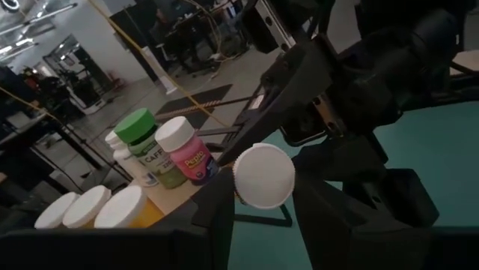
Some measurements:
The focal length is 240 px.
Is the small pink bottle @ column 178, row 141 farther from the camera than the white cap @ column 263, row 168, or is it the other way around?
The small pink bottle, it's more distant.
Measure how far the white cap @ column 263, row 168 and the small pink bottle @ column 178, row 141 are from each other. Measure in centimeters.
Best guess: 15.9 centimeters.
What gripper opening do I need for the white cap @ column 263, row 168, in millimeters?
About 24 millimeters across.
